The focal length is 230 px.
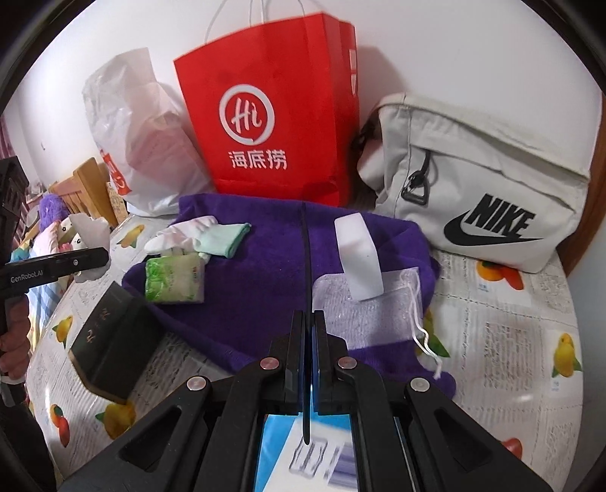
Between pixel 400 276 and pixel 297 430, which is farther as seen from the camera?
pixel 400 276

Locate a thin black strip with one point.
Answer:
(306, 265)

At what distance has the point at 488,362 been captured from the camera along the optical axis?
0.546 ft

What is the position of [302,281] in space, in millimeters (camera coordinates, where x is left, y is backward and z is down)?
(7, -258, 26)

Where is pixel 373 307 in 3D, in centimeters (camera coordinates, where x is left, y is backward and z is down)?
(-5.7, -19.7, 4.4)

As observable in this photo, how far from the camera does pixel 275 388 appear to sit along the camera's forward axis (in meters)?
0.07

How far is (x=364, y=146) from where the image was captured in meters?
0.29

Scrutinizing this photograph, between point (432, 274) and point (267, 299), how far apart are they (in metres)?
0.17

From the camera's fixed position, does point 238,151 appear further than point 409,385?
Yes

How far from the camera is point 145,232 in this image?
368 mm

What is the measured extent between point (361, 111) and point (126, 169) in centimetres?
38.7

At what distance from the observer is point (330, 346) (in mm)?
93

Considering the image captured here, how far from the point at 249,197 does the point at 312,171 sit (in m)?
0.10

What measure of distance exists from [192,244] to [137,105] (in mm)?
246

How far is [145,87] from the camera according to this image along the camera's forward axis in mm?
221

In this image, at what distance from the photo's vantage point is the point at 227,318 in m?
0.23

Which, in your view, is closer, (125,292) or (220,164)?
(125,292)

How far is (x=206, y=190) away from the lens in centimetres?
38.6
